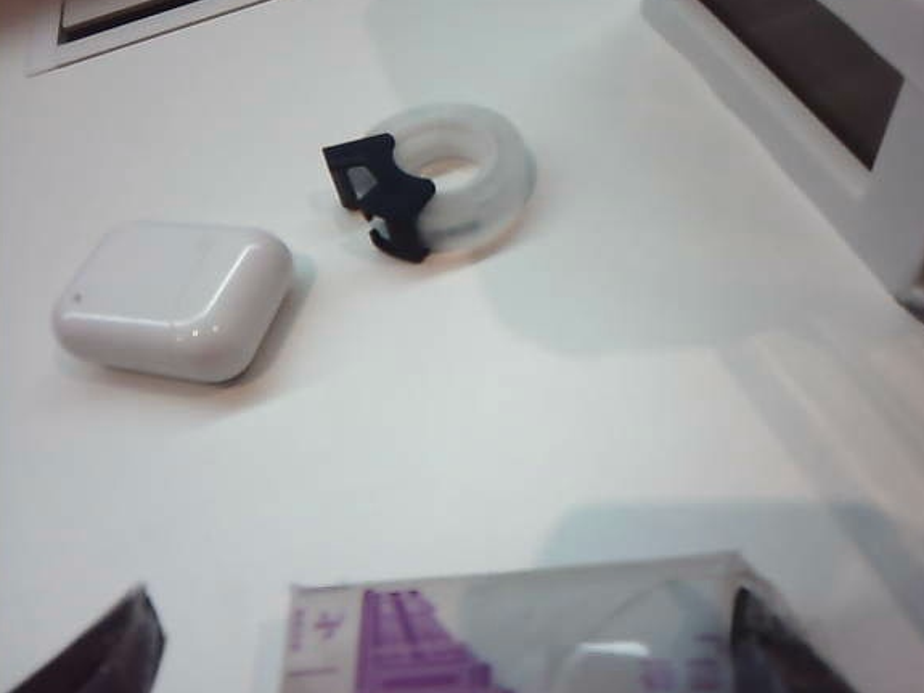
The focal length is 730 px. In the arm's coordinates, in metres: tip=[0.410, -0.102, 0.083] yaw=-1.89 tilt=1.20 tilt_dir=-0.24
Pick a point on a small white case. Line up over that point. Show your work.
Small white case: pixel (171, 299)
Spot straight below the gripper: (473, 663)
Offset right in the image ≈ -0.080 m
Offset up in the image ≈ 0.086 m
Image right, in the arm's axes = (cos(yaw), sin(yaw)) = (cos(-1.89), sin(-1.89)) = (-0.314, -0.949)
Image up, in the arm's axes = (-sin(yaw), cos(yaw)) = (0.949, -0.314)
Move = offset right × image right + offset up × image up = -0.080 × (-0.314, -0.949) + 0.086 × (0.949, -0.314) = (0.107, 0.049) m
New position = tip + move = (0.410, -0.102) + (0.107, 0.049) = (0.517, -0.053) m
Length of the move = √(0.107² + 0.049²) = 0.118 m
Lined up before the move (within 0.02 m)? 0.118 ≥ 0.02, so no
